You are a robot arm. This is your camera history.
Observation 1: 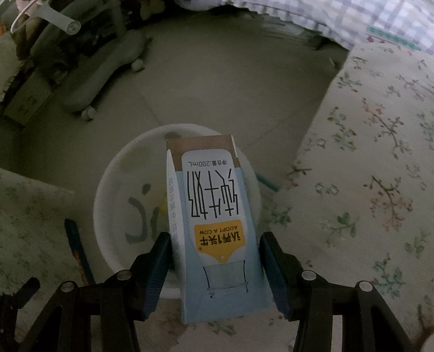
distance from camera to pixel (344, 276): 5 inches
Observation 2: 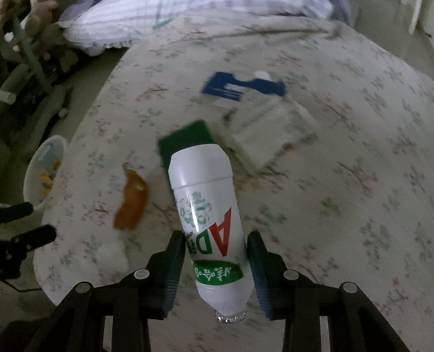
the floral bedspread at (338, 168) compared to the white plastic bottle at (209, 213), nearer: the white plastic bottle
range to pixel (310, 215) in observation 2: 7 inches
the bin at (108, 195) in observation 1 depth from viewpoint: 9 inches
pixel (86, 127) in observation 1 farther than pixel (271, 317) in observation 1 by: 23 inches
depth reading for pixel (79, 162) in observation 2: 11 inches
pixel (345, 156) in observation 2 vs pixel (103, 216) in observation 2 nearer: pixel (345, 156) in observation 2
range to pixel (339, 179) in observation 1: 6 inches
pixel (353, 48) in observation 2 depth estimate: 9 inches
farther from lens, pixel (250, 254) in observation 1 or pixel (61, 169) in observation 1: pixel (61, 169) in observation 1
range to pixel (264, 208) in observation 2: 8 inches
